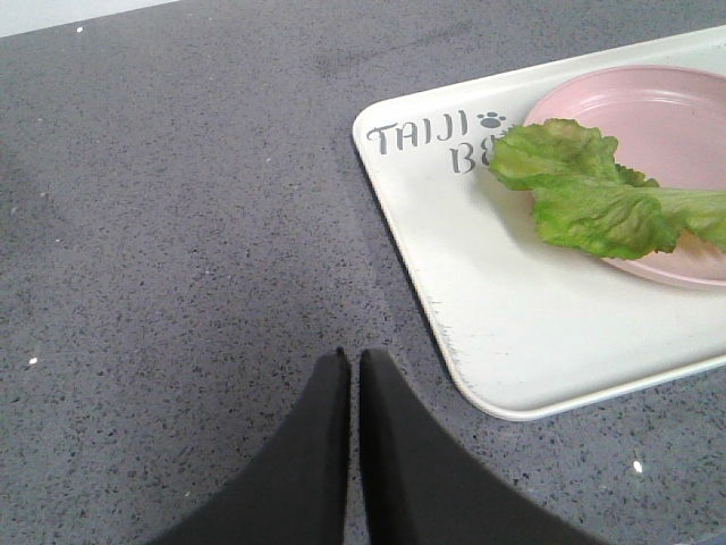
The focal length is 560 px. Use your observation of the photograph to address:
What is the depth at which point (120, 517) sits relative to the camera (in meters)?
0.260

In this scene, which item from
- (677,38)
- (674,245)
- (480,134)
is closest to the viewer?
(674,245)

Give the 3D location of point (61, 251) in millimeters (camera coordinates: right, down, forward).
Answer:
(-188, 2, 371)

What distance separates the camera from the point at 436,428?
0.086 meters

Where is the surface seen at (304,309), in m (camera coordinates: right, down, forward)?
(-0.026, 0.035, 0.325)

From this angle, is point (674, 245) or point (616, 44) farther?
point (616, 44)

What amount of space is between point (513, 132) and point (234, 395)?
23.4 cm

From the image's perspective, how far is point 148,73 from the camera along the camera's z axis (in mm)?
503

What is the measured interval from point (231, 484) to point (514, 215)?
1.035ft

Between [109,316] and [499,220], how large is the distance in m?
0.245

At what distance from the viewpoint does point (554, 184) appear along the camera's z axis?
328 millimetres

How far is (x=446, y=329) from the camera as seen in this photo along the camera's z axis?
30.7 centimetres

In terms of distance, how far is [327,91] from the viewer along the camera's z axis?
46.4 centimetres

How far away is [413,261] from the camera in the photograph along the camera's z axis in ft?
1.115

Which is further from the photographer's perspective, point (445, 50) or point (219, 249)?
point (445, 50)

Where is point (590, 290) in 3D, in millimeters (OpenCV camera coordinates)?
(136, 23, 319)

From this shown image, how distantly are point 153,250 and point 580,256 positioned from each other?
26.5cm

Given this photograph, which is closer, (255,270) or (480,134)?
(255,270)

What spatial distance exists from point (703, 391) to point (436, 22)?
37.8 cm

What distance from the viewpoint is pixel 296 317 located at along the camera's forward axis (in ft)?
1.055

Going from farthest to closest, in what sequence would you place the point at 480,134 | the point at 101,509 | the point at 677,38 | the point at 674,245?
the point at 677,38 > the point at 480,134 > the point at 674,245 > the point at 101,509

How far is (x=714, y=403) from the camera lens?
271 millimetres

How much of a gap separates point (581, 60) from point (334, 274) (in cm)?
27.6
